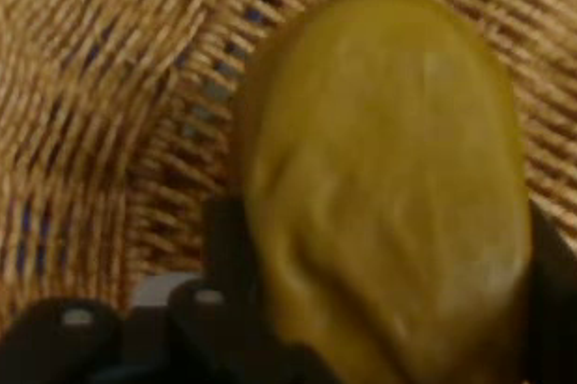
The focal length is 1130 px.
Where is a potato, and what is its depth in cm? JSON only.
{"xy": [381, 174], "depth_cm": 16.0}
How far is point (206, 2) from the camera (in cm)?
26.0
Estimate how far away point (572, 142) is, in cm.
25.7
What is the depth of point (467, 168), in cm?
16.0
